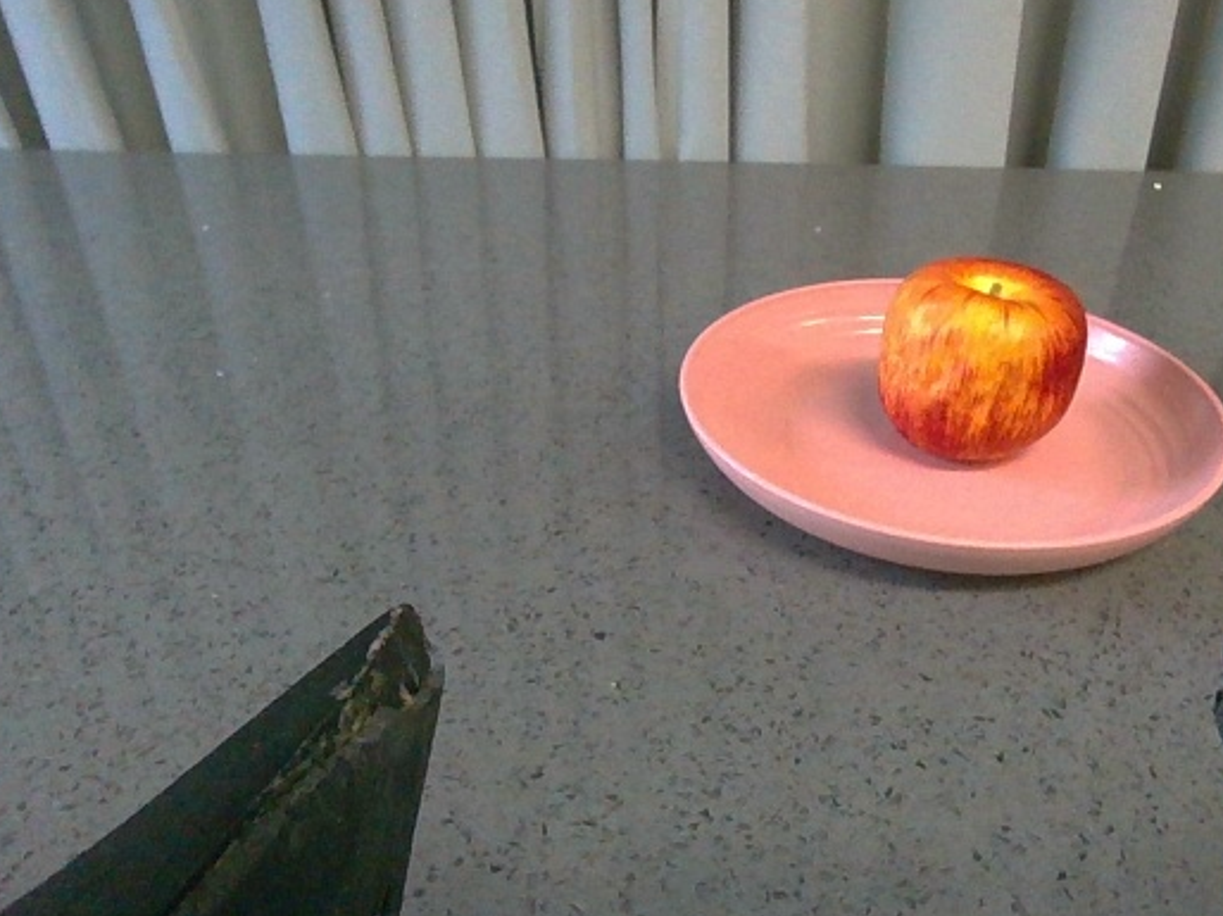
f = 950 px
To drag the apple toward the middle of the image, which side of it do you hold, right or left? Left
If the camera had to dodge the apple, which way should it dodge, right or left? Left
